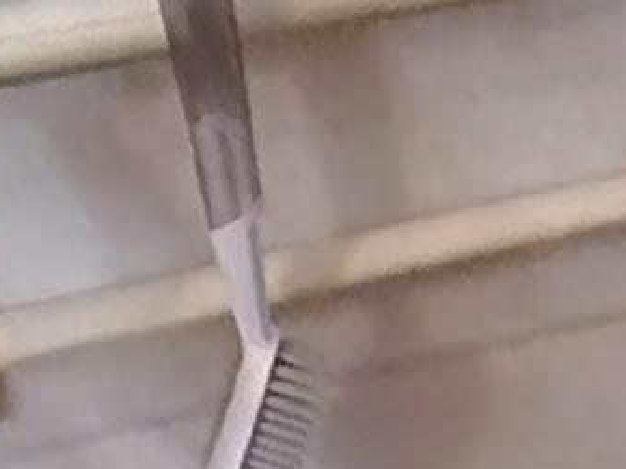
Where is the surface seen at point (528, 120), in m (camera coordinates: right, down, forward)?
(0.087, -0.046, 0.535)

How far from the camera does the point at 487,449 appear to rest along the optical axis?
24.26 inches

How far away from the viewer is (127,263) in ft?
1.70

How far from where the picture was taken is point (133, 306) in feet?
1.66

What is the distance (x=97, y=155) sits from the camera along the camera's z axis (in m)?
0.49

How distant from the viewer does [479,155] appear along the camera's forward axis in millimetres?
535

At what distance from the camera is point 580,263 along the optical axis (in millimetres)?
564

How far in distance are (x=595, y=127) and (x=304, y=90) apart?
0.13 m

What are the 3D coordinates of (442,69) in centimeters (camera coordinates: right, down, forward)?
(5.0, -6.3, 50.9)

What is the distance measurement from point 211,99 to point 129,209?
8.3 centimetres

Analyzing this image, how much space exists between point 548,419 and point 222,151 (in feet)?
0.82

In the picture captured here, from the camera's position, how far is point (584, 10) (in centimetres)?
51.6

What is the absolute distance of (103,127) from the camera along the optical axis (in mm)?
489

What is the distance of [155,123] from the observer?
493 millimetres

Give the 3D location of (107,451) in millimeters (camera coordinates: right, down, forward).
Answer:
(-85, 89, 563)
